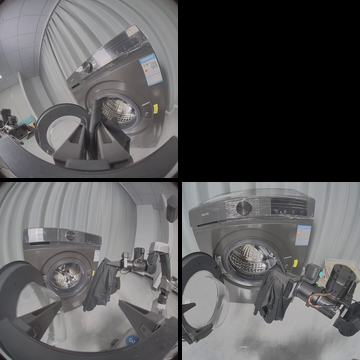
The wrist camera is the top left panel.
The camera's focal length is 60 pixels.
Q1. Estimate the distance from the camera to pixel [53, 91]. Give it in cm.
A1. The camera is 225.4 centimetres from pixel [53, 91].

Q2. Estimate the distance from the camera to the drum near [117, 109]. Give it in cm.
A2. The camera is 59.6 centimetres from the drum near [117, 109].

Q3. Estimate the distance from the camera to pixel [53, 137]. Give it in cm.
A3. The camera is 29.3 centimetres from pixel [53, 137].

Q4. Estimate the distance from the camera to pixel [44, 86]. Give it in cm.
A4. The camera is 325.4 centimetres from pixel [44, 86].

Q5. Estimate the distance from the camera to pixel [100, 94]. Give it in cm.
A5. The camera is 35.4 centimetres from pixel [100, 94].

Q6. Estimate the distance from the camera to pixel [79, 91]. Give it in cm.
A6. The camera is 45.9 centimetres from pixel [79, 91].

Q7. Along the viewing direction, how far away is pixel [107, 83] (cm)?
A7. Maybe 29.9 centimetres.

Q8. How much distance separates the camera from pixel [135, 52] (cm)?
A8. Approximately 16.4 centimetres.

